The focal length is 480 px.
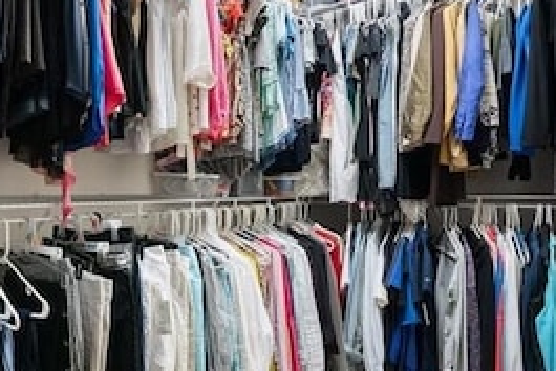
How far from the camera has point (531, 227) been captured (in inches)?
101

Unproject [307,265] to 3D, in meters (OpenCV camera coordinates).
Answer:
(0.09, 0.35, 2.18)

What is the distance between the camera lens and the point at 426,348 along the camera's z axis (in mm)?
2485

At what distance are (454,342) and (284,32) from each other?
1589mm

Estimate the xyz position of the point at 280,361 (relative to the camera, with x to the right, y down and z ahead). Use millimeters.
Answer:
(-27, 724, 1997)

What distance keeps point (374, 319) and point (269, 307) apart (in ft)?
2.38

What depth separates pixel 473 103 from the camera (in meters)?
2.22

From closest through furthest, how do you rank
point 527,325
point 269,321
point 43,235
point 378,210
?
point 43,235
point 269,321
point 527,325
point 378,210

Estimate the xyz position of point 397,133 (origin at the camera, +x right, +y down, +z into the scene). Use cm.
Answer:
(49, -24, 240)

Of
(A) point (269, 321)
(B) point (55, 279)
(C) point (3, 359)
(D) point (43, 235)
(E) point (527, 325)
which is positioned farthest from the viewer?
(E) point (527, 325)

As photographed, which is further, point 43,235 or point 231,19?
point 231,19

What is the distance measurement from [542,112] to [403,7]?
0.90 meters

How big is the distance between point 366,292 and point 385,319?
156mm

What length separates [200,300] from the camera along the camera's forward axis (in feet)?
5.26

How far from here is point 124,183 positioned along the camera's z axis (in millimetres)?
2053

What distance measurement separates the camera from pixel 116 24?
1478 mm

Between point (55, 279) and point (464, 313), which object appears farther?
point (464, 313)

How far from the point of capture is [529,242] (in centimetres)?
242

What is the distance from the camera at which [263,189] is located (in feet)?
9.06

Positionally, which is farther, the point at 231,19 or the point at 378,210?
the point at 378,210

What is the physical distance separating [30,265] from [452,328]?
1894 mm

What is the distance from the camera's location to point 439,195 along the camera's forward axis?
245cm

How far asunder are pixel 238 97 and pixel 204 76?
1.12 ft
